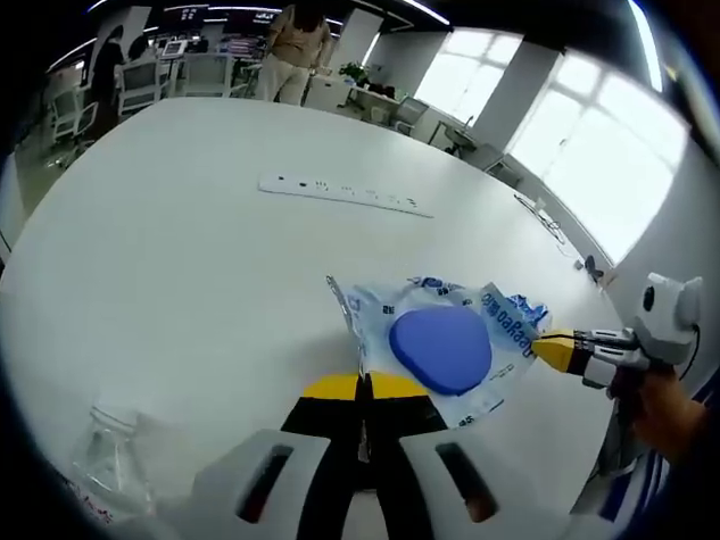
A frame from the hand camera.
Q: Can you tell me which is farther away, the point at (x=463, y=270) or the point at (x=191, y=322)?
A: point at (x=463, y=270)
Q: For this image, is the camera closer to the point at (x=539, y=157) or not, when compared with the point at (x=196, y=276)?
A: No
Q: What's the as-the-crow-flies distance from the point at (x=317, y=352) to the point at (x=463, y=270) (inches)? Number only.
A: 9.9
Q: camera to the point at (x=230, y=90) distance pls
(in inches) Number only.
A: 56.0
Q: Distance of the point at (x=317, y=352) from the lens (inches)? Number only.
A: 6.9
